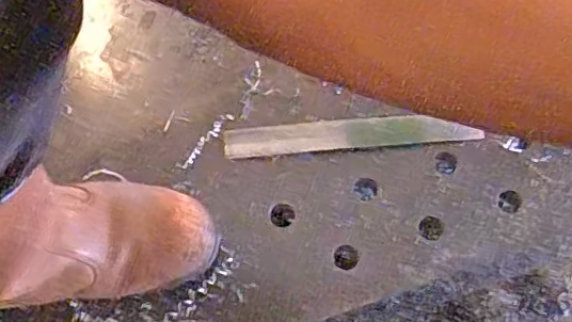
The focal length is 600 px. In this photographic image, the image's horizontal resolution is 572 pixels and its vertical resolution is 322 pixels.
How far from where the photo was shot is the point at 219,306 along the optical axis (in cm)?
56.2

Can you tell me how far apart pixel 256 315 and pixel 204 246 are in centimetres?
8.3

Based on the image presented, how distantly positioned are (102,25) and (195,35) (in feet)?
0.355

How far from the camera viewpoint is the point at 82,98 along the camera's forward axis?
64.7 centimetres

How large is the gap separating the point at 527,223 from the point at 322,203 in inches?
8.28

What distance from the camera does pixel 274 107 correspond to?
0.644m

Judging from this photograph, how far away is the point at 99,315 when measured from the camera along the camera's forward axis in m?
0.556

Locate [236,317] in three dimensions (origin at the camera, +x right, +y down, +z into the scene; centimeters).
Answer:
(-4.6, 14.6, 56.0)

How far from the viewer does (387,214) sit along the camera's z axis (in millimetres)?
609

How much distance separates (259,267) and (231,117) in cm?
16.2

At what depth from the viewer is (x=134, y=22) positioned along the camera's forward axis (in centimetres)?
68.5

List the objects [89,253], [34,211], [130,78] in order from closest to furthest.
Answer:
[34,211] → [89,253] → [130,78]

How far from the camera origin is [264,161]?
0.620 m

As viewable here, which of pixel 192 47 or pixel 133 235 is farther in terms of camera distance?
pixel 192 47

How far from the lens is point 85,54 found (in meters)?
0.663

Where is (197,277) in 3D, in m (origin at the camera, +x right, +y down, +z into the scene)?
(-0.083, 0.110, 0.567)

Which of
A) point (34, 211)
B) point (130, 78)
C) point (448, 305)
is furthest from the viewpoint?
point (130, 78)

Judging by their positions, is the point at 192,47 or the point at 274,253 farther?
the point at 192,47

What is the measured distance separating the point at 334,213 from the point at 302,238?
0.136 ft

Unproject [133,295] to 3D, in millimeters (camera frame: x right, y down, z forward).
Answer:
(-142, 126, 561)

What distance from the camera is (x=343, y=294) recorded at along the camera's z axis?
22.73 inches

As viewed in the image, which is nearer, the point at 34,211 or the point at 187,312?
the point at 34,211

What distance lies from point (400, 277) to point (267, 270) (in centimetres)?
13.1
